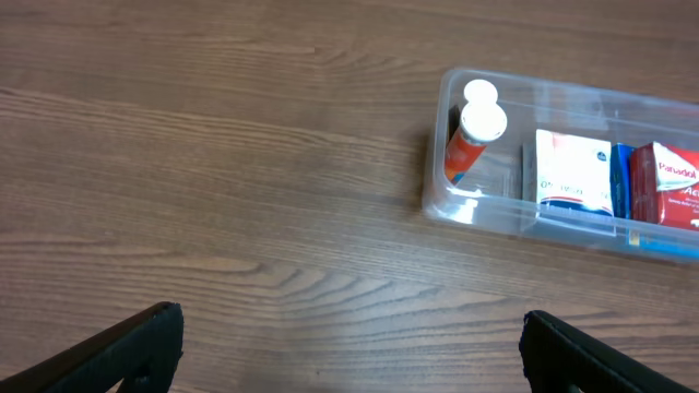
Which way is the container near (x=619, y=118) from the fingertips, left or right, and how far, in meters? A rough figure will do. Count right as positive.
0.27
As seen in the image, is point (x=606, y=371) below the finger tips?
Yep.
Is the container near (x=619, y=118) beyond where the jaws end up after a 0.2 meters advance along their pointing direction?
Yep.
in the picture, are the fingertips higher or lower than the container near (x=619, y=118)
Lower.
